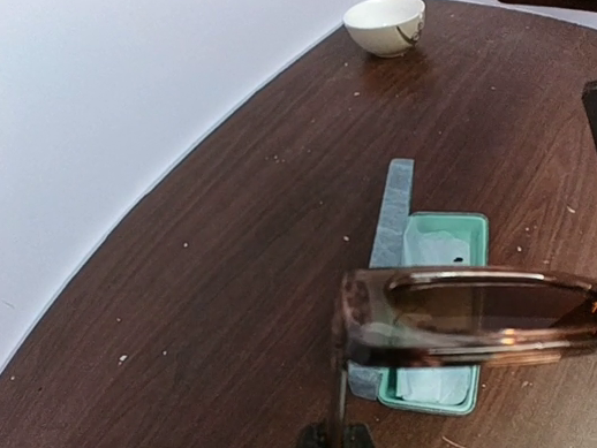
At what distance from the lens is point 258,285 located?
0.35 metres

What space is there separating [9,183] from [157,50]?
0.836ft

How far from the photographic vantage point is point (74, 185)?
451 millimetres

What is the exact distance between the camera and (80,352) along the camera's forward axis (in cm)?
37.5

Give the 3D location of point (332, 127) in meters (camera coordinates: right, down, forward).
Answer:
(0.039, -0.115, 0.451)

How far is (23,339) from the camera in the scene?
1.401 ft

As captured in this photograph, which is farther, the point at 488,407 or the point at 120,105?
the point at 120,105

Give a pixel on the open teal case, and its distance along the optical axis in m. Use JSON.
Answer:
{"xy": [441, 241], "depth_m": 0.305}

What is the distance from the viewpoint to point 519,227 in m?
0.29

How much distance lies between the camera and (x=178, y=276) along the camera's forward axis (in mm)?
388

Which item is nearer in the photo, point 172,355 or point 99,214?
point 172,355

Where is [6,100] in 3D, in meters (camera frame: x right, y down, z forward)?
(-0.340, -0.144, 0.350)

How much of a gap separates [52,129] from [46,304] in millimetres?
233

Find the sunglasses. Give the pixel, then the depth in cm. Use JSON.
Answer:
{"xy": [488, 316], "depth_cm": 7.7}

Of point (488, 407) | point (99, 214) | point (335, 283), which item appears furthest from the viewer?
point (99, 214)

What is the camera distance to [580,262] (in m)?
0.25

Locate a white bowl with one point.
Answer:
(386, 24)

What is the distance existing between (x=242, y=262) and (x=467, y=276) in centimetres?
30.1

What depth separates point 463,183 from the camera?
0.34 metres

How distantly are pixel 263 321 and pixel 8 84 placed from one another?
0.39 m
